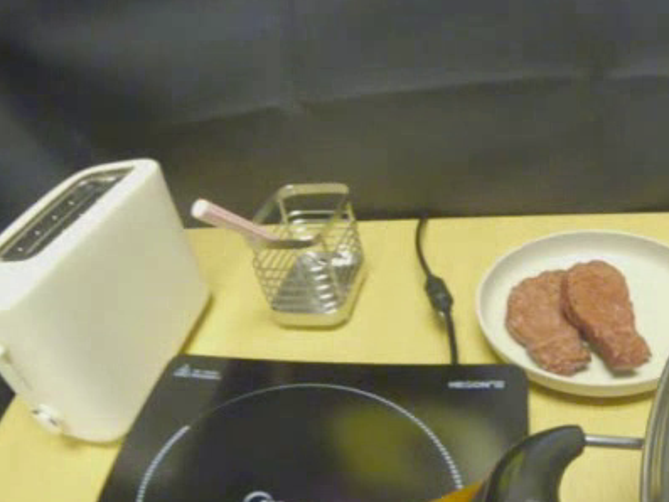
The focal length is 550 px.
Q1. dist the surface at [482, 88] to the induction cooktop at [290, 479]? Report lengths in inches.
A1. approx. 17.7 inches

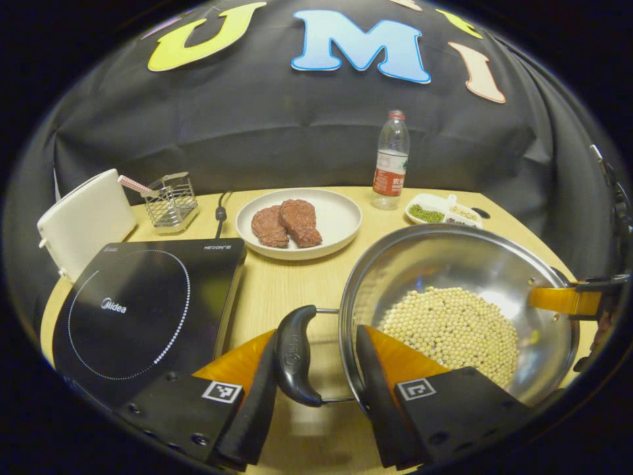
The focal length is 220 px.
Q2. dist the glossy black induction cooktop at [144, 309] to the surface at [382, 146]? Report lengths in inches.
A2. approx. 17.9 inches

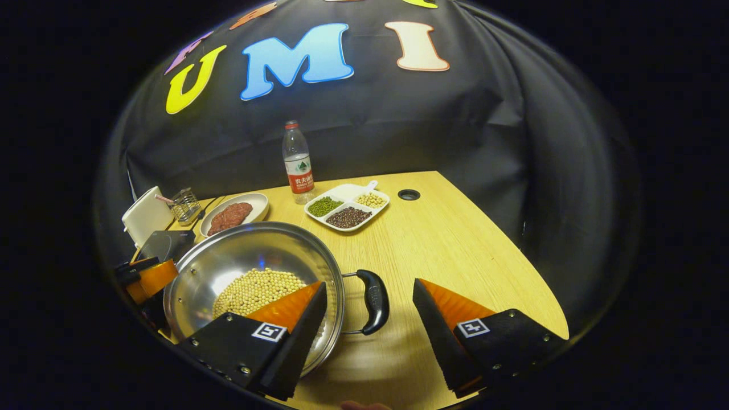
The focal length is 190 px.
Q3. dist the divided dish at [346, 206] to the surface at [216, 146]? Report lengths in inches.
A3. approx. 20.6 inches

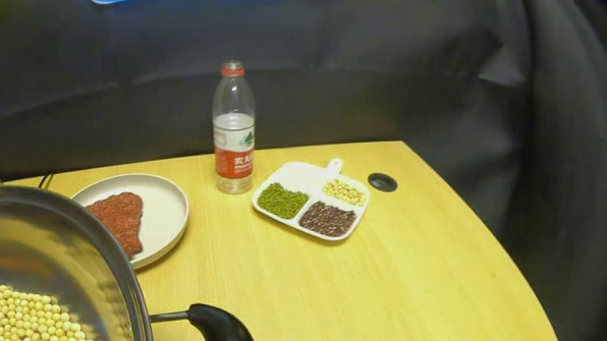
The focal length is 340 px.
Q4. dist the surface at [168, 83] to the wooden table at [397, 322]? Report lengths in inches.
A4. approx. 21.1 inches

